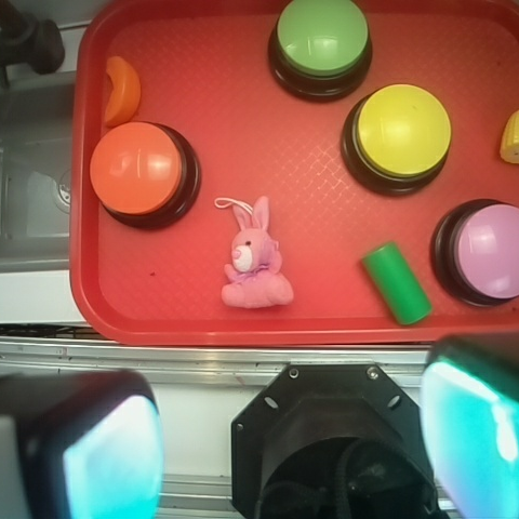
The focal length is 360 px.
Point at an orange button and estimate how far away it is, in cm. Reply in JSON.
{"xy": [135, 173], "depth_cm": 26.4}
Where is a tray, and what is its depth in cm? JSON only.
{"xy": [145, 285], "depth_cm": 29.6}
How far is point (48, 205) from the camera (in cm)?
30.8
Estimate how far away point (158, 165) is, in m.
0.27
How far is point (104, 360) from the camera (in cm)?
29.4
